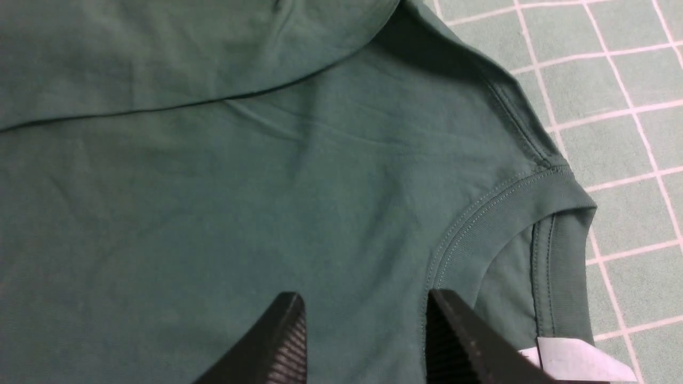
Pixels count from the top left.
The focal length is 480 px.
Straight-line distance, the point at (409, 114) to the neckline at (480, 224): 7.6 centimetres.
The estimated depth of the point at (46, 369) from the camera is 24.3 centimetres.
The z-distance from the camera to the neckline at (480, 224) is 27.1 centimetres.
distance from the point at (654, 236) to the point at (574, 98) is roughly 9.1 centimetres
The depth of the point at (409, 114) is 28.6 centimetres.
The camera sees the point at (662, 65) at a depth of 30.3 centimetres.
The segment joining the point at (665, 279) and the point at (662, 65) has a length of 13.4 centimetres.
In the real scene, the point at (417, 153) and the point at (46, 369) are separated by 22.5 centimetres, point to point.
